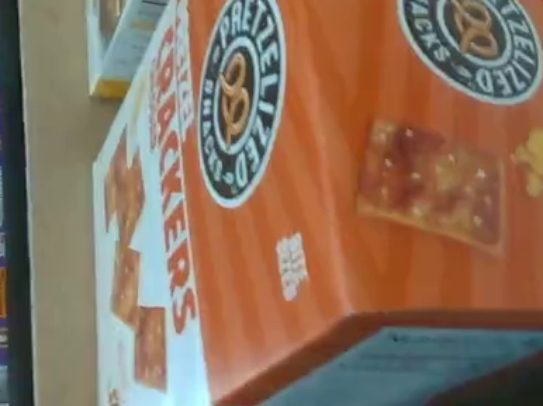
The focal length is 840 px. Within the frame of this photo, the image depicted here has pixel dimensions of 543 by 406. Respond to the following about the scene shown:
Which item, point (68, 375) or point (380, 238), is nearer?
point (380, 238)

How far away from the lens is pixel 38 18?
0.406 meters

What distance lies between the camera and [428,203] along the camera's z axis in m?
0.171

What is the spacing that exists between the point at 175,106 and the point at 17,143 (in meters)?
0.171

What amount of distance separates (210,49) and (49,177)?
0.164 meters

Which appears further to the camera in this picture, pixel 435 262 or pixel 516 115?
pixel 516 115

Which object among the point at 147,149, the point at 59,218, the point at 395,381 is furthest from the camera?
the point at 59,218

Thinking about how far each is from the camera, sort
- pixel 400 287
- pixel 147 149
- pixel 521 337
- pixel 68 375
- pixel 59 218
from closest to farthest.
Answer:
pixel 400 287, pixel 521 337, pixel 147 149, pixel 68 375, pixel 59 218

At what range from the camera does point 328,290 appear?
6.44 inches

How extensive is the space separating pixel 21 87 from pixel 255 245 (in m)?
0.237

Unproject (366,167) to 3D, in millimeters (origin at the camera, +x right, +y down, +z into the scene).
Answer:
(19, -7, 171)

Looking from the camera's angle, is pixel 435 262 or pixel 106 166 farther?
pixel 106 166

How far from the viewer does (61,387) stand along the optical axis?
1.107 feet

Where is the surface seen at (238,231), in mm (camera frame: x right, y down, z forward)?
(-8, 7, 207)

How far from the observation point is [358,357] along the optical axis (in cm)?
18.4

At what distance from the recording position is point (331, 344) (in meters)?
0.173

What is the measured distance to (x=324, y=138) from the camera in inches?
6.81

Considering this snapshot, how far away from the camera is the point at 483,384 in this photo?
238 mm

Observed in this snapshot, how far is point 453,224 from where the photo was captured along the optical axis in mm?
171

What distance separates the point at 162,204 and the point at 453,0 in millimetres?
112

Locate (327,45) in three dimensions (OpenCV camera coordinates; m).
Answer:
(0.012, -0.034, 0.182)

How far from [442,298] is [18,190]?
0.278m

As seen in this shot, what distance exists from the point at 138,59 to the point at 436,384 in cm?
21.5
